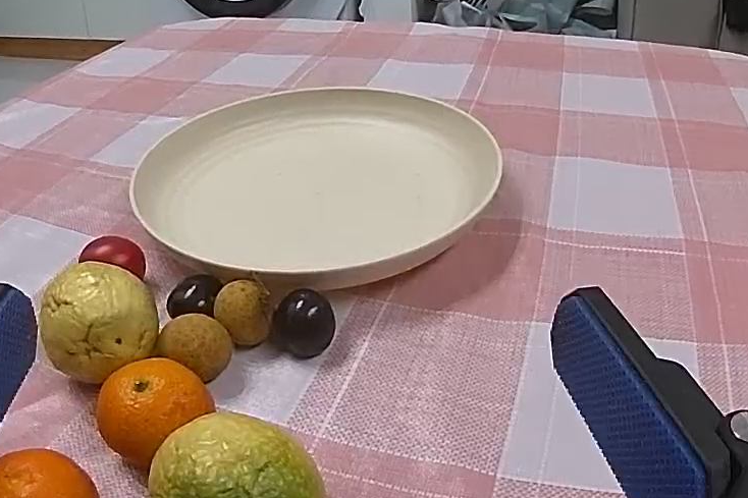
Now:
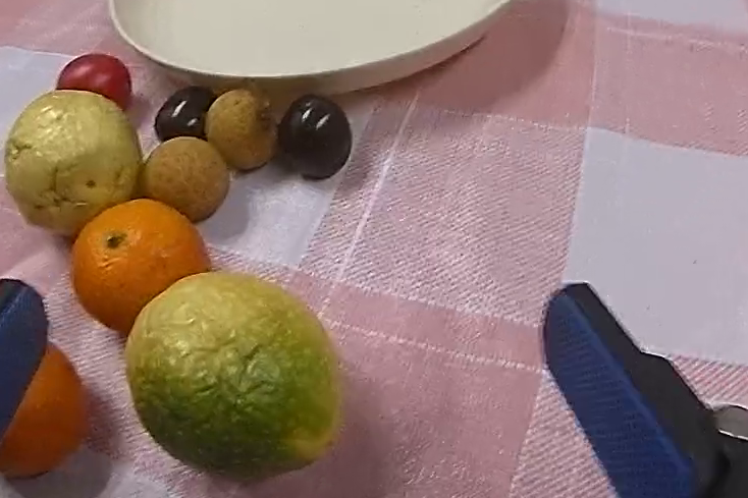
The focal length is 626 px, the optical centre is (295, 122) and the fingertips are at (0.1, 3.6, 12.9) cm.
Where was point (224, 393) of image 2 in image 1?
[240, 495]
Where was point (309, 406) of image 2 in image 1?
out of view
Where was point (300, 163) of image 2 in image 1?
[291, 344]
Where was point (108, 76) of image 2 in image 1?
[127, 257]
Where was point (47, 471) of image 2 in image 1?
out of view
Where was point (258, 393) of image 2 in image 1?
[266, 497]
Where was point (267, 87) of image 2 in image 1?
[268, 279]
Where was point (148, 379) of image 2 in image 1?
[175, 485]
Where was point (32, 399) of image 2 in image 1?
out of view
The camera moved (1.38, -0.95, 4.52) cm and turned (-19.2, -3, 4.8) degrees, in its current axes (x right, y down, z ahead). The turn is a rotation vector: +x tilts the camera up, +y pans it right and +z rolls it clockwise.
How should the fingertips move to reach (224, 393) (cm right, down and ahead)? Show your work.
In image 1: (240, 495)
Lens distortion: too large to triangulate
Depth ≈ 11.3 cm
Right of the camera ≈ -1.4 cm
Down from the camera ≈ 5.3 cm
From the fingertips = (right, down, depth) - fingertips = (-1.4, 5.3, 11.3) - (0.1, 3.6, 12.9) = (-1.5, 1.7, -1.6) cm
If I closed now, would that point be between the fingertips? maybe
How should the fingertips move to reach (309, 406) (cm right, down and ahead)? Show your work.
In image 1: out of view, so can't triangulate
Depth ≈ 11.7 cm
Right of the camera ≈ 0.3 cm
Down from the camera ≈ 5.7 cm
From the fingertips = (right, down, depth) - fingertips = (0.3, 5.7, 11.7) - (0.1, 3.6, 12.9) = (0.2, 2.1, -1.2) cm
If I closed now, would that point be between the fingertips? maybe
